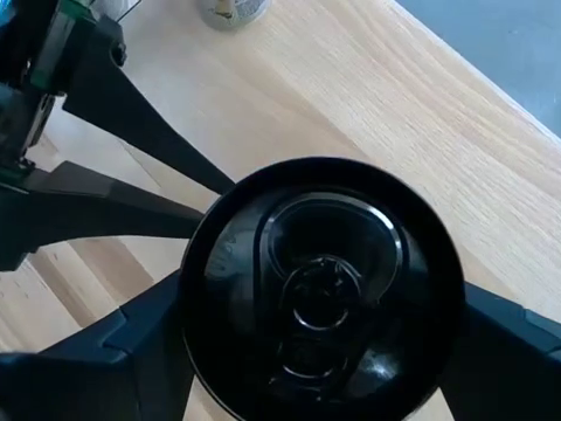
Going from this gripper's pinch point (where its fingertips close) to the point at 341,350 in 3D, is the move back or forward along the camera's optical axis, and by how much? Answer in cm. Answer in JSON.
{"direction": "back", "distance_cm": 3.0}

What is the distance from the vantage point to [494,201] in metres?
0.225

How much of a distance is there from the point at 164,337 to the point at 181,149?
8.0 cm

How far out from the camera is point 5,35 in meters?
0.107

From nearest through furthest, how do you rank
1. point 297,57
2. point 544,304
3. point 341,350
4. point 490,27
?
point 341,350 < point 544,304 < point 297,57 < point 490,27

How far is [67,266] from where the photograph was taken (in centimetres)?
33.7

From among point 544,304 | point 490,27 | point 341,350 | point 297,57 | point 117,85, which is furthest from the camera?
point 490,27

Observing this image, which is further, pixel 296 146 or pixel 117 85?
pixel 296 146

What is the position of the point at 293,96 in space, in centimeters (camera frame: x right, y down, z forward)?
(0.9, -7.4, 24.6)

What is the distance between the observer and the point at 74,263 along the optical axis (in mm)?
336

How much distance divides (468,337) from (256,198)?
53mm

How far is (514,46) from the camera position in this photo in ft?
4.142

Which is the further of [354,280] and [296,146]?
[296,146]

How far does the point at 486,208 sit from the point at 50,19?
22.9 cm

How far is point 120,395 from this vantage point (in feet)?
0.185

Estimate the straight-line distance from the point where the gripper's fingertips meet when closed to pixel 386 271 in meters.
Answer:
0.030

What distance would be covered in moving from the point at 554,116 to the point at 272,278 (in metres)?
1.472

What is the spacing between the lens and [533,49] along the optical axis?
1.255 meters

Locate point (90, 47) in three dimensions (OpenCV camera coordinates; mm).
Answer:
(-57, -49, 113)

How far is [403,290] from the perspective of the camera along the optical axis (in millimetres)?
82

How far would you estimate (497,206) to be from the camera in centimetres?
22.4

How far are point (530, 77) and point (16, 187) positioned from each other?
4.949 feet

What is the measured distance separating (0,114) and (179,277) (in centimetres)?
7.1

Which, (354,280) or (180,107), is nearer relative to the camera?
(354,280)

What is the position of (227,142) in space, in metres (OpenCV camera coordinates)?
(-0.034, -0.044, 0.246)

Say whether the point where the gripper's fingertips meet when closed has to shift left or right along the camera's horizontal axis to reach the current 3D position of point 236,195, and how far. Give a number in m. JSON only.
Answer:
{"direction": "left", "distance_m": 0.021}

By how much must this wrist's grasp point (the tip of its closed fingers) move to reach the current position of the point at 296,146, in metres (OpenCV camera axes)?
(-0.001, -0.059, 0.132)
